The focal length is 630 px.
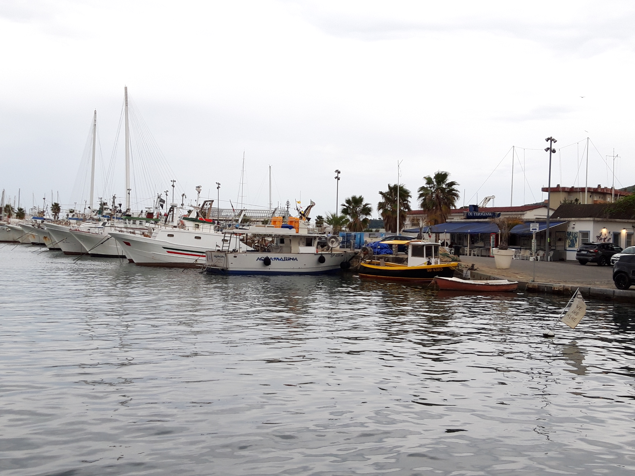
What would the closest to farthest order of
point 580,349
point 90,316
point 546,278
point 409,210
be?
point 580,349
point 90,316
point 546,278
point 409,210

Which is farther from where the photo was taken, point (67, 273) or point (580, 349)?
point (67, 273)

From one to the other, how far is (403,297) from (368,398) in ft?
62.6

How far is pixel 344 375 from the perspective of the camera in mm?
12991

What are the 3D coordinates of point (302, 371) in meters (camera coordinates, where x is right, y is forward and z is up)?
(-0.32, 13.29, -2.84)

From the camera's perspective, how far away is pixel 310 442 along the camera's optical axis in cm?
883

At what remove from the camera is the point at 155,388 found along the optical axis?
11533 millimetres

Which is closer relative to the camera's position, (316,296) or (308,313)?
(308,313)

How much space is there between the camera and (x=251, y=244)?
154 ft

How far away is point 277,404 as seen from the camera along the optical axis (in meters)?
10.7

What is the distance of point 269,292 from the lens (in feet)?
103

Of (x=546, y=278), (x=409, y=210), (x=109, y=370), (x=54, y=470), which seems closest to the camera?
(x=54, y=470)

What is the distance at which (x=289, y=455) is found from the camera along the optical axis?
27.2 ft

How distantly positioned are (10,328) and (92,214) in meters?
61.5

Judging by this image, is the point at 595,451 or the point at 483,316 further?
the point at 483,316

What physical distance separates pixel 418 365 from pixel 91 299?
16.8 m

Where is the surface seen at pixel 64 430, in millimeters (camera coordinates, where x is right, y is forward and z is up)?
(-3689, 9041, -2813)

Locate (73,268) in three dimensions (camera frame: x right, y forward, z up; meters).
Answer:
(-18.21, 46.19, -2.29)

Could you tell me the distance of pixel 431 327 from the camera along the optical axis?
20.2 metres

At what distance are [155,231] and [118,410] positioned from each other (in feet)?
135

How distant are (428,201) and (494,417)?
5790cm

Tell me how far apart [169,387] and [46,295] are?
727 inches

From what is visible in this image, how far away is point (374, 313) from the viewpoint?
23.8 meters
